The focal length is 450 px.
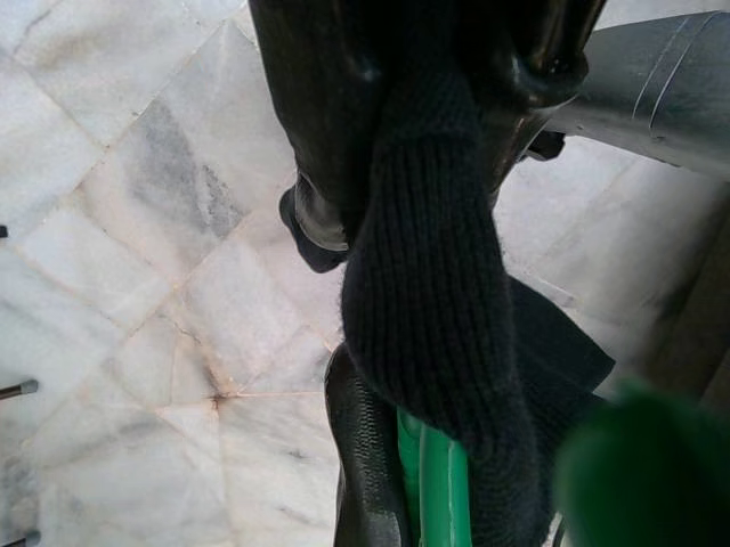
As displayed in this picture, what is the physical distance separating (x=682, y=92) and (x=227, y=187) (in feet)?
2.178

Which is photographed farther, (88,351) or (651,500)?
(88,351)

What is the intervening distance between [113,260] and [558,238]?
0.803m

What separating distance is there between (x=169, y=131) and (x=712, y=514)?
813mm

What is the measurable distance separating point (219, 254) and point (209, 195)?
4.13 inches

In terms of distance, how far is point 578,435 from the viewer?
0.334 feet

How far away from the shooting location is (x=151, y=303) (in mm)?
827

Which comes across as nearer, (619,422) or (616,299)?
(619,422)

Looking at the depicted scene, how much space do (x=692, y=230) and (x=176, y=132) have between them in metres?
0.953

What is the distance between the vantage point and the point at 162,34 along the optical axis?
2.287 ft

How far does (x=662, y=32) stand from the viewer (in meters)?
0.284

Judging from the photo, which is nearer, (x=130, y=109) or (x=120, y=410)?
(x=130, y=109)

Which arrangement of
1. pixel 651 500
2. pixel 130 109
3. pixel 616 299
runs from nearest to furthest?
pixel 651 500 → pixel 130 109 → pixel 616 299

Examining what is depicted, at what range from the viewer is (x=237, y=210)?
2.579ft

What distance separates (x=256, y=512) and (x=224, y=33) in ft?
3.089

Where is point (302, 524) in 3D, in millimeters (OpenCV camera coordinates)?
(-138, 542, 1006)

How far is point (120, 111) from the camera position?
2.381 ft

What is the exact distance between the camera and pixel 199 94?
0.728m

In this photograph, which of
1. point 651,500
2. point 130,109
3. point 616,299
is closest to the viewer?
point 651,500

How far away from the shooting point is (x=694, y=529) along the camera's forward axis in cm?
9.1

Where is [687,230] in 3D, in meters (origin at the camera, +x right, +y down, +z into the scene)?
(0.613, -0.098, 0.851)

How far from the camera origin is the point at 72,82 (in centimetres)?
70.9

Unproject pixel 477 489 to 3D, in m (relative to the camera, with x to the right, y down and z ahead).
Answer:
(0.018, 0.032, 0.070)
